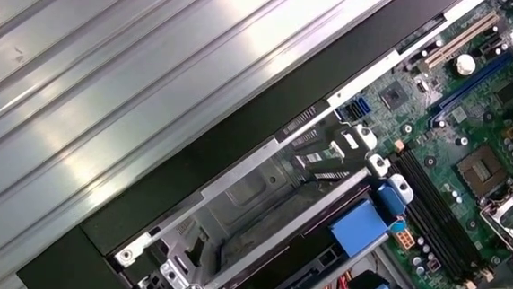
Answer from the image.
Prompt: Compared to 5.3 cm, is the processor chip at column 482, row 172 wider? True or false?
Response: false

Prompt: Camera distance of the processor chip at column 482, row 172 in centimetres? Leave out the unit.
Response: 34.6

